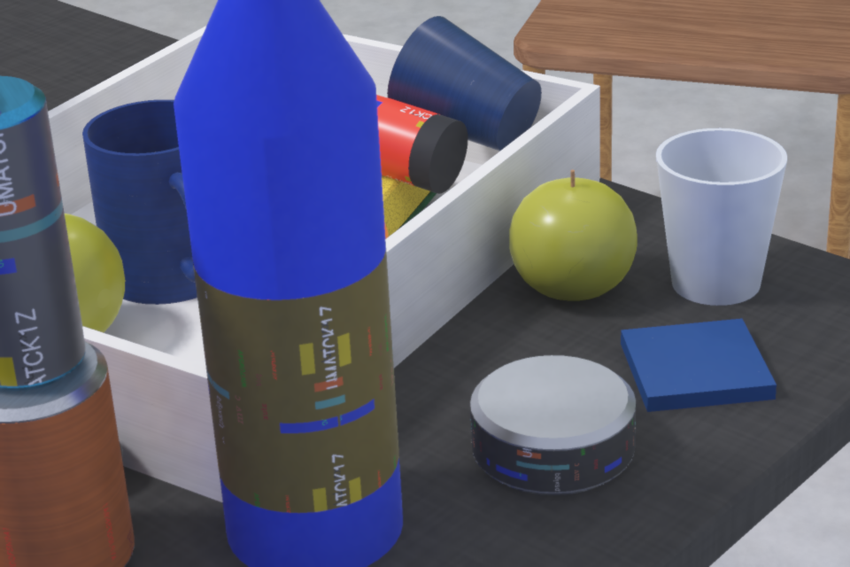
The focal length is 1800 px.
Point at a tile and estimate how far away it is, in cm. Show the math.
Location: (697, 365)
Opposite edges: (631, 371), (762, 358)
Size in the image = sqrt((762 - 631)**2 + (371 - 358)**2) = 132 px
Real size ~ 7.3 cm
Depth = focal length * real size / size in the image = 1800 * 7.3 / 132 = 99.5 cm
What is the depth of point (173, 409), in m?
0.904
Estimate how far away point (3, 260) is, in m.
0.774
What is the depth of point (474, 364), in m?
1.019
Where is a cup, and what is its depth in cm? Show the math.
Location: (465, 83)
Opposite edges: (401, 50), (534, 119)
Size in the image = sqrt((534 - 401)**2 + (119 - 50)**2) = 150 px
Real size ~ 9.6 cm
Depth = focal length * real size / size in the image = 1800 * 9.6 / 150 = 115.2 cm
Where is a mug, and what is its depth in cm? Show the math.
Location: (142, 198)
Opposite edges: (126, 103), (150, 304)
Size in the image = sqrt((150 - 126)**2 + (304 - 103)**2) = 202 px
Real size ~ 12.5 cm
Depth = focal length * real size / size in the image = 1800 * 12.5 / 202 = 111.4 cm
